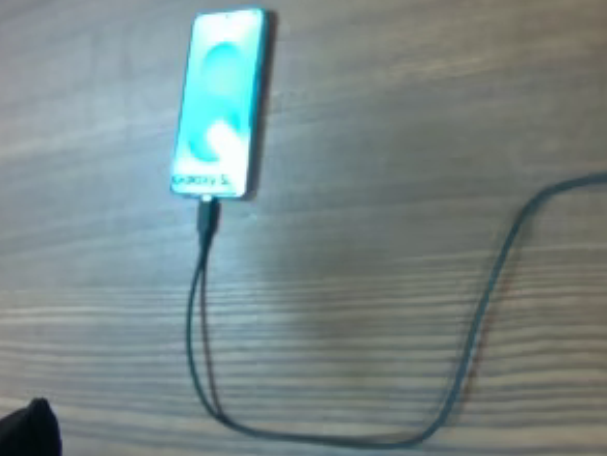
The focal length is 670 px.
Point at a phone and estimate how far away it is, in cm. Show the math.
Position in the image: (230, 34)
Endpoints: (208, 196), (231, 10)
Size in pixels = √((231 - 208)² + (196 - 10)²) = 187 px
Actual size ≈ 14.5 cm
Distance from the camera = focal length · actual size / size in pixels = 670 · 14.5 / 187 = 52.0 cm
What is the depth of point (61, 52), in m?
0.595
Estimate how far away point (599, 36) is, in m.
0.410
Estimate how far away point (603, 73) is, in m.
0.406
